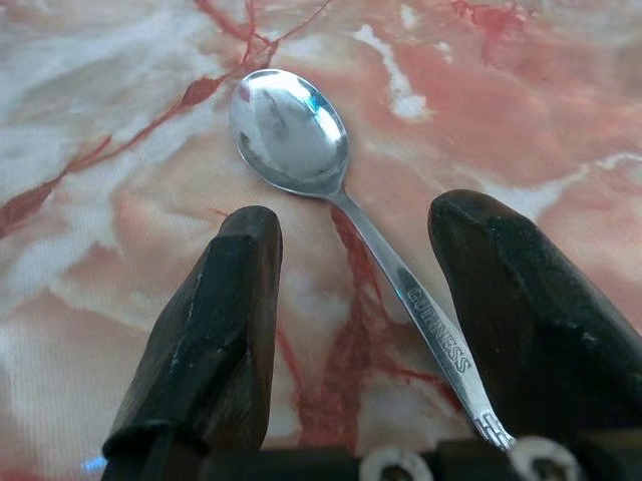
If I'm looking through this camera, how far away is the spoon at (332, 190)?
Approximately 15.1 centimeters.
Guess how far pixel (415, 372) is from the lens.
11.5 centimeters from the camera.
Please tell me the depth of pixel (473, 179) as seen from the camera.
Estimated at 15.2 centimeters.
Can you tell how much farther the camera is from pixel (440, 131) than from pixel (409, 241)?
Roughly 3.4 centimeters farther from the camera.
Is pixel (124, 321) out past 6.1 centimeters from the camera?
Yes.
At what distance from the camera does pixel (464, 136) appear?
Estimated at 16.7 centimeters.
depth from camera for pixel (194, 112)
Approximately 18.6 centimeters.
